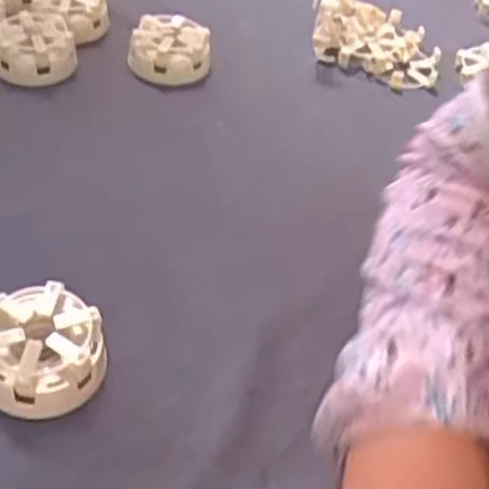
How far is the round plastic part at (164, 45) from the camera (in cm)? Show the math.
Endpoints: (128, 50), (210, 50)
Physical size ≈ 6.9 cm
Size in the image = 210 - 128 = 82 px
Focal length ≈ 800 px
Depth = focal length * physical size / size in the image = 800 * 6.9 / 82 = 67.3 cm
